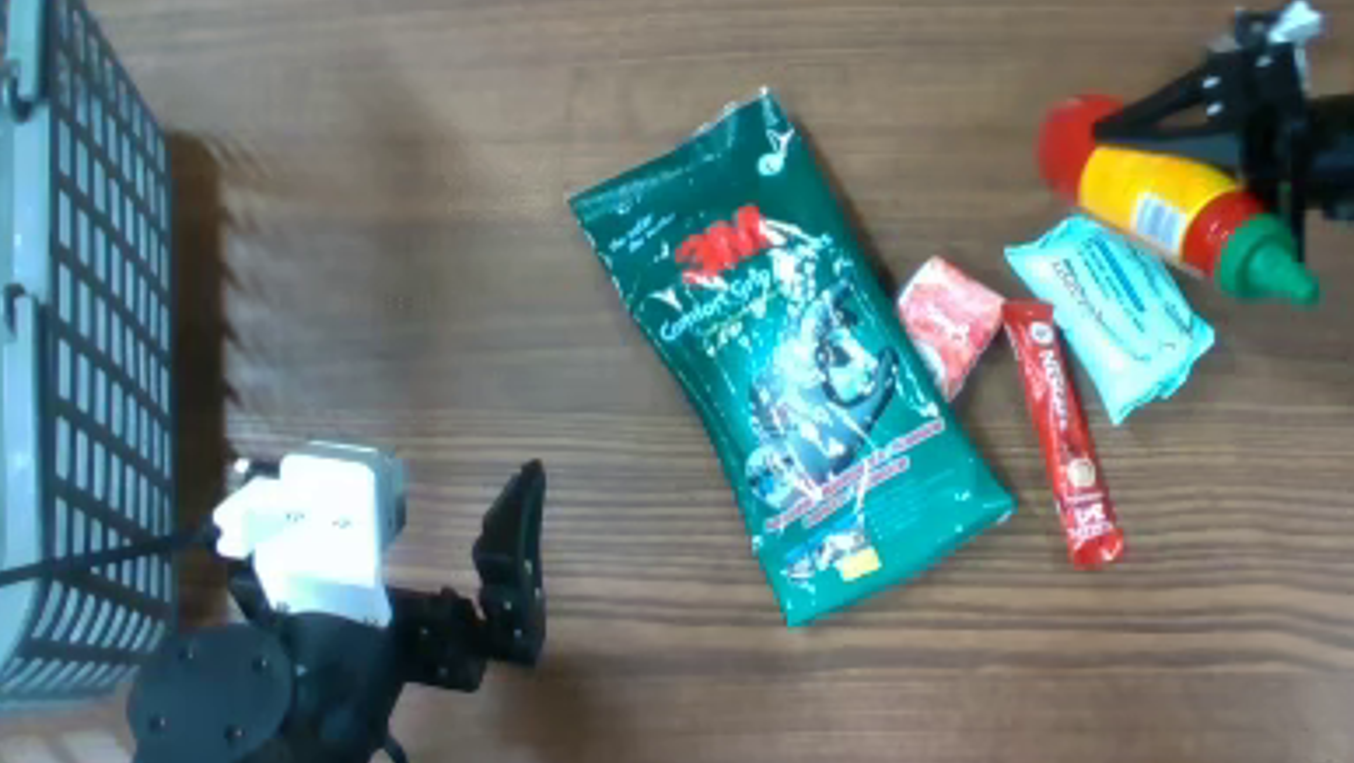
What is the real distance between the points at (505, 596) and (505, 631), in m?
0.024
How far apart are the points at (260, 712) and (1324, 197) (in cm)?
54.5
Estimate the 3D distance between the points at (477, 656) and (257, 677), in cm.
14.0
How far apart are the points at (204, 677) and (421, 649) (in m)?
0.129
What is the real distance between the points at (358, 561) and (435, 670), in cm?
5.8
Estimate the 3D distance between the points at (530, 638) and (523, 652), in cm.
1.4
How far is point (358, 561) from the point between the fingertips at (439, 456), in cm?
8.1
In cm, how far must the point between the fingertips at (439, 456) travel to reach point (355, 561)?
8.4
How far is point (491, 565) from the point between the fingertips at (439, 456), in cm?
9.8
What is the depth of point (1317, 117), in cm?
78.7
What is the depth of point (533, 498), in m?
0.731
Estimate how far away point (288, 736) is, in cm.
56.3
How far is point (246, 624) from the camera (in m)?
0.576
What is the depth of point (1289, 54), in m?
0.788
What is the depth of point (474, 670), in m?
0.688
